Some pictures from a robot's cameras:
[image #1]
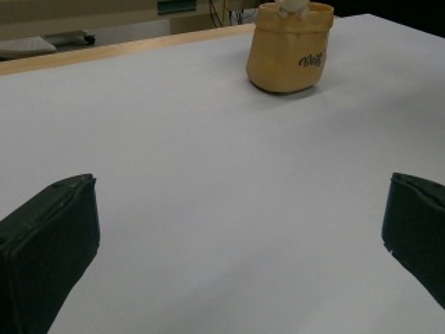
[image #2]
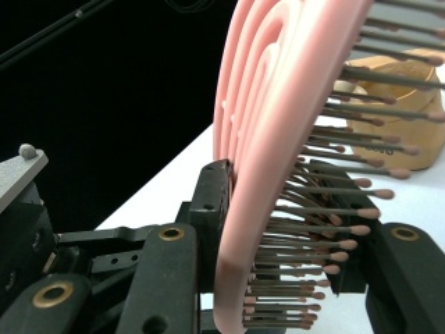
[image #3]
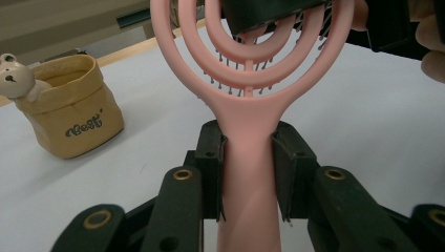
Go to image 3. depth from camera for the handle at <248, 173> about 83 millimeters
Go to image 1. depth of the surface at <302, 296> about 161 millimeters
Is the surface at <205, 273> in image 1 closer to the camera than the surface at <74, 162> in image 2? yes
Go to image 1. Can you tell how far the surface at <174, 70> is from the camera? about 359 millimeters
